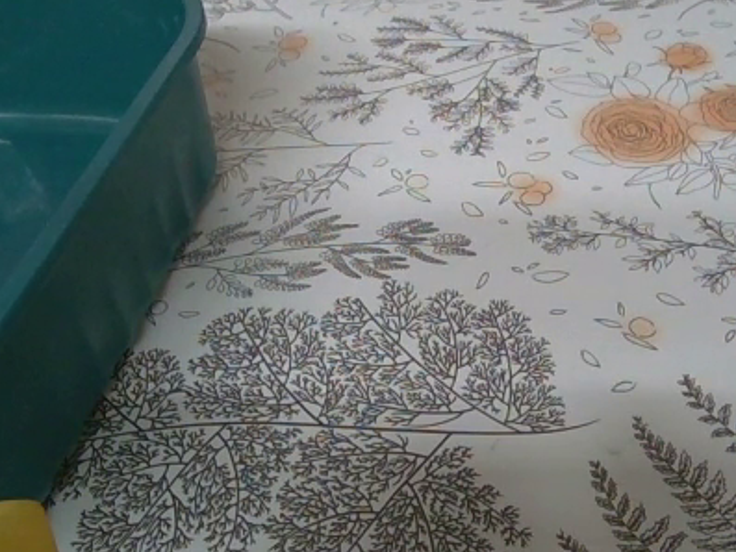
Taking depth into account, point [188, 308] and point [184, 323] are 6 millimeters apart.
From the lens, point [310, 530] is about 181 millimeters away.
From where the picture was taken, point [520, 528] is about 175 millimeters away.
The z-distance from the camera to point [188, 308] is 232 millimeters.
